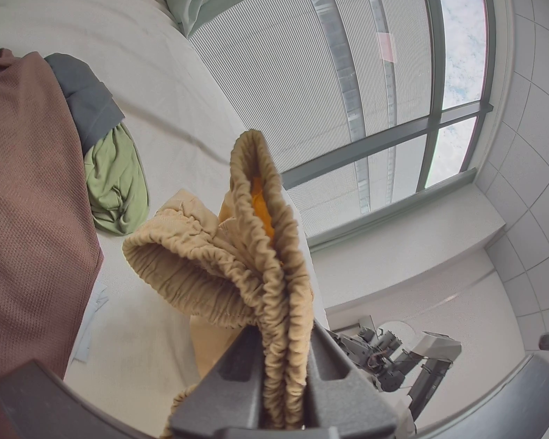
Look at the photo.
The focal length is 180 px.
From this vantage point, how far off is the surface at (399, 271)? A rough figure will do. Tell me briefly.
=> Close to 1.7m.
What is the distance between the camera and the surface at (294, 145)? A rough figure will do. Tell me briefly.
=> 1.3m or so.
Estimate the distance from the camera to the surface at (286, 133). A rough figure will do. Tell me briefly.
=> About 1.2m from the camera.
